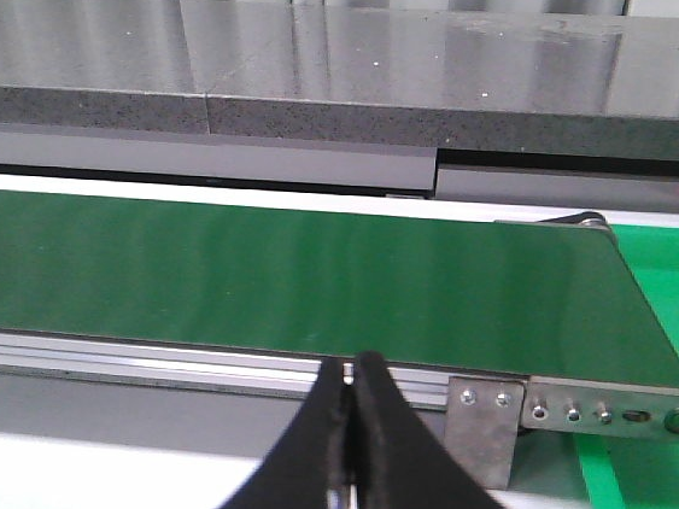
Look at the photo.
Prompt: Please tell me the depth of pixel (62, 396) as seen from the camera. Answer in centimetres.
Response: 35.5 centimetres.

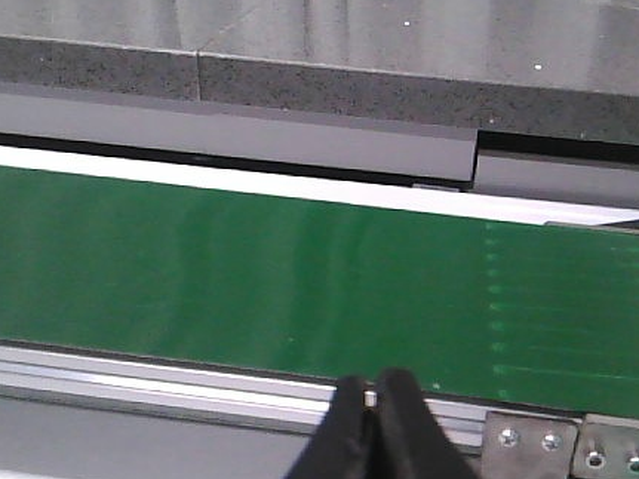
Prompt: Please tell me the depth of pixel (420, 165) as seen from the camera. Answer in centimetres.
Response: 59.0 centimetres.

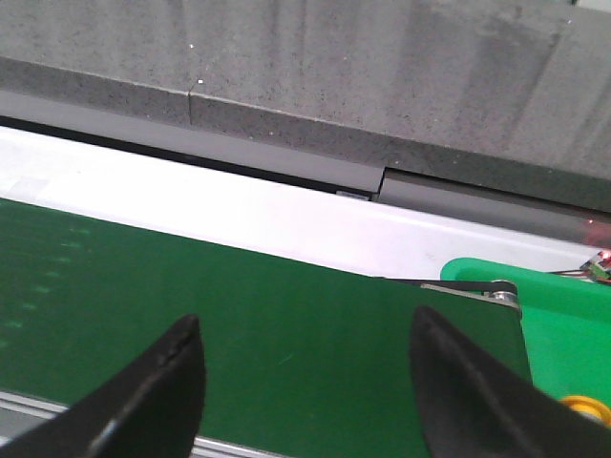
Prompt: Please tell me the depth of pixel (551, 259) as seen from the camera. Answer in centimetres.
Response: 51.9 centimetres.

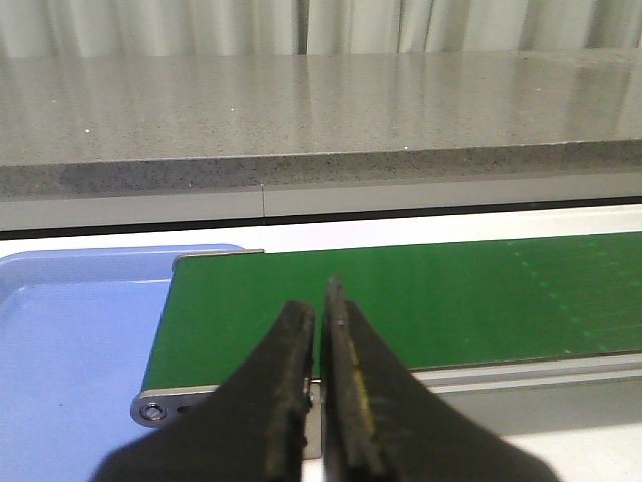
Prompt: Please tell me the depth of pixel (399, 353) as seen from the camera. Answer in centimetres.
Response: 32.8 centimetres.

